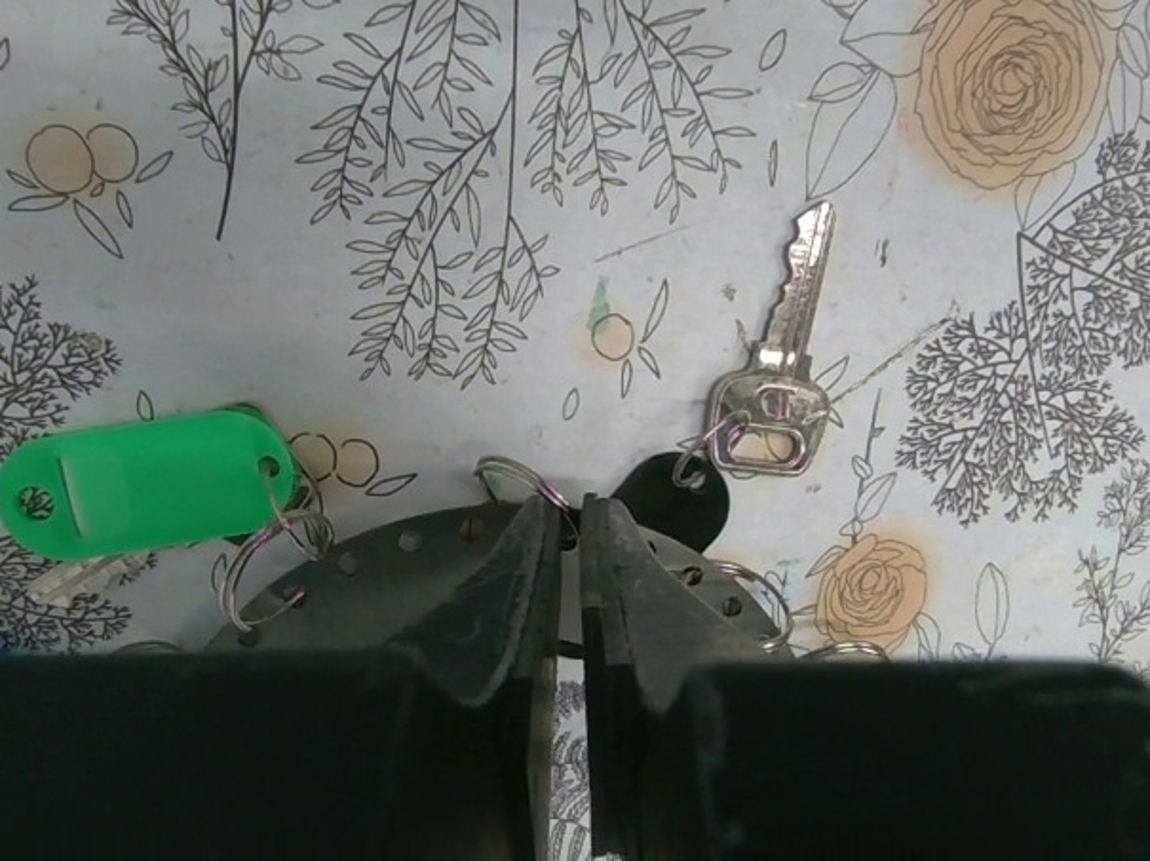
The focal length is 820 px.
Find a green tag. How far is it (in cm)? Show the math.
Location: (143, 485)
Opposite edges: (137, 422), (155, 548)
Size in the image = √((155 - 137)² + (548 - 422)²) = 127 px
Actual size ≈ 2.2 cm
Depth = focal length × actual size / size in the image = 820 × 2.2 / 127 = 14.2 cm
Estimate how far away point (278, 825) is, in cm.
2.9
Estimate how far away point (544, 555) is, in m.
0.109
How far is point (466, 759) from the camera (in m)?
0.045
